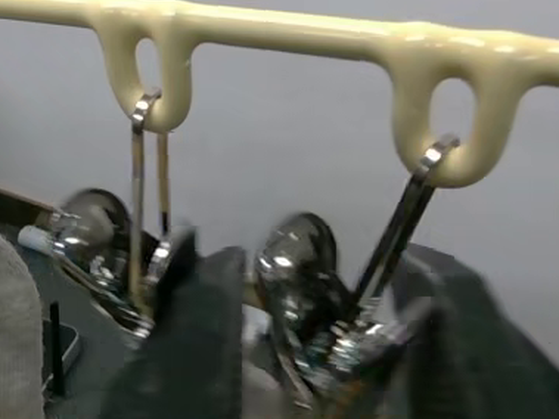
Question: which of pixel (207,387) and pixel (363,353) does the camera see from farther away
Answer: pixel (363,353)

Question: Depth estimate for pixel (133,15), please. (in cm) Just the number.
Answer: 9.4

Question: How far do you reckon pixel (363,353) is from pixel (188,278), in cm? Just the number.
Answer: 2.9

